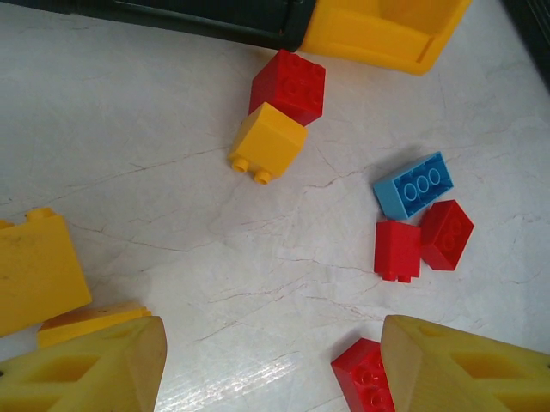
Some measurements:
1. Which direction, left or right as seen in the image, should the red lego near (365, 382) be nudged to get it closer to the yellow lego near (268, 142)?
left
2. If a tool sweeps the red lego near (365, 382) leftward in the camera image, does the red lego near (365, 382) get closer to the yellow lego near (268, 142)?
yes
